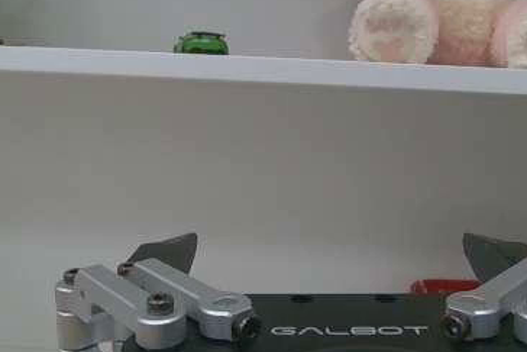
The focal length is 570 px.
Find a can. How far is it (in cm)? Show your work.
Location: (199, 41)
Edges: (177, 42), (225, 42)
Span in the image = 225 - 177 = 48 px
Real span ≈ 4.1 cm
Distance from the camera = focal length · real span / span in the image = 570 · 4.1 / 48 = 48.7 cm
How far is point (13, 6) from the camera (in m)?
0.659
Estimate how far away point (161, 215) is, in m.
0.665
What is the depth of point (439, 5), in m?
0.504
